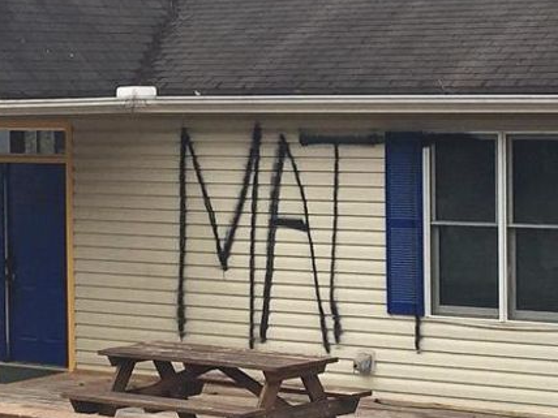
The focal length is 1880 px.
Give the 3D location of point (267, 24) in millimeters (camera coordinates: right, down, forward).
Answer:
(-94, -1575, 15983)

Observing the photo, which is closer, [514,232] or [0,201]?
[514,232]

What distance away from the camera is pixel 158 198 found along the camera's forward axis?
52.4 ft

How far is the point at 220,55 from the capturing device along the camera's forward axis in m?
15.7

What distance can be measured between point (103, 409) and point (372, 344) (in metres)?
2.58

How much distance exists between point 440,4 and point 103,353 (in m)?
4.19

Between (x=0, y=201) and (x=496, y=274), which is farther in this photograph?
(x=0, y=201)

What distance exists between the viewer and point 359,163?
14.9 meters

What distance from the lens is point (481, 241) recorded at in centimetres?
1439

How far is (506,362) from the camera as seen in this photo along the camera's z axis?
14.3 metres

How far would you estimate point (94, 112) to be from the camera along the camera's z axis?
49.5ft

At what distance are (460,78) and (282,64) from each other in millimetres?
1796

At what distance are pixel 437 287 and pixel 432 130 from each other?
1.22 meters

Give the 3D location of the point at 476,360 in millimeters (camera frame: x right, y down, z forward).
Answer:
(1507, 1154, 14420)

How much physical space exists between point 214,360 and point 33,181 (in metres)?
4.45

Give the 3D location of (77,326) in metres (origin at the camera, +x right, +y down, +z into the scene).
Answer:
(-1.79, 1.04, 16.68)

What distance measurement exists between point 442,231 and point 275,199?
5.00 feet

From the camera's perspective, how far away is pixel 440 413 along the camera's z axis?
1453cm

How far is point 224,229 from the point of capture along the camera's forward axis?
51.3ft

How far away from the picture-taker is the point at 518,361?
14234mm
